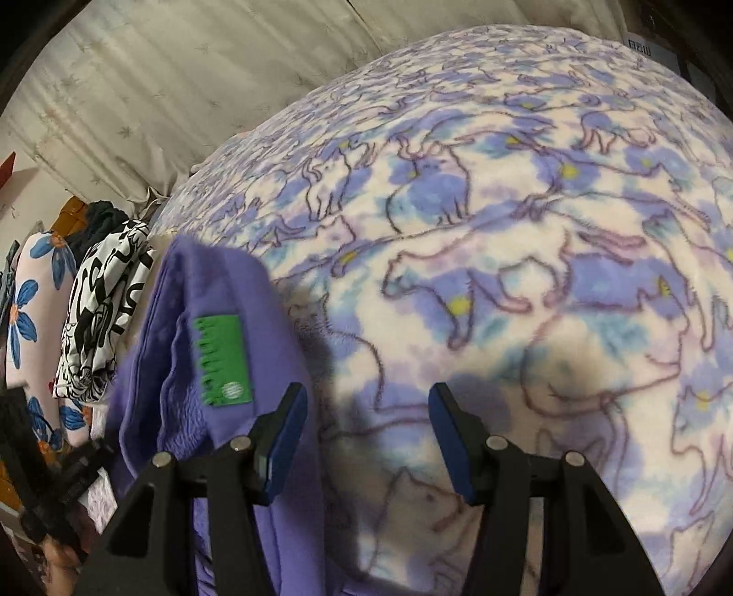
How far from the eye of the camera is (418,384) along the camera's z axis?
0.458ft

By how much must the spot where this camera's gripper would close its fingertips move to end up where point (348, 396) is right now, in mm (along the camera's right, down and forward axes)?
(-12, 10, 26)

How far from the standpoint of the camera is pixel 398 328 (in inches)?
6.25

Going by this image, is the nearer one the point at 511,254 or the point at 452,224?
the point at 511,254

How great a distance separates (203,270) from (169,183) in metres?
1.18

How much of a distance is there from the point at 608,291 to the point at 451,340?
0.311ft

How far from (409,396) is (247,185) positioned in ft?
1.33

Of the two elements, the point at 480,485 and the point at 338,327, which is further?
the point at 338,327

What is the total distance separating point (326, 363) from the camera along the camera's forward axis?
171 mm

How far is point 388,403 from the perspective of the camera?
0.468 ft

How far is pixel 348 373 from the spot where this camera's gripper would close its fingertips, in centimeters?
3.4

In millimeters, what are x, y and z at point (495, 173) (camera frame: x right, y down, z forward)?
(96, -105, 174)

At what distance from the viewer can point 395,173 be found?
0.22m

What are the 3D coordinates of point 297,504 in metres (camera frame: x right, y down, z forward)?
(-0.032, 0.086, 0.104)

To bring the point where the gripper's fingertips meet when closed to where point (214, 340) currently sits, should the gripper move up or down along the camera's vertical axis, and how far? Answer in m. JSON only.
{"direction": "up", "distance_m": 0.022}

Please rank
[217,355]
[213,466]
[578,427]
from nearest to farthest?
1. [213,466]
2. [578,427]
3. [217,355]

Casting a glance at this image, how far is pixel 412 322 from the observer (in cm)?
15.6

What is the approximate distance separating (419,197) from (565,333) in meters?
0.14

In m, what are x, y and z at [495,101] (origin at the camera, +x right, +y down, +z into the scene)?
(0.138, -0.229, 0.213)

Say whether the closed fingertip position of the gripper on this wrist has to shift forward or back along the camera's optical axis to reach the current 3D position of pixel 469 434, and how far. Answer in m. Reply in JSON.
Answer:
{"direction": "back", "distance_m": 0.050}

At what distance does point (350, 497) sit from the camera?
12.7cm

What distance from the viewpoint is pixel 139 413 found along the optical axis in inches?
5.61

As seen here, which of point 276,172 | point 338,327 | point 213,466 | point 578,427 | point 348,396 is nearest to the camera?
point 213,466

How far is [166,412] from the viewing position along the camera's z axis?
0.486 ft

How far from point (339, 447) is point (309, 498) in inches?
1.49

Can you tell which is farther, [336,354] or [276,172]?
[276,172]

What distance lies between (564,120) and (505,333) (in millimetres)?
224
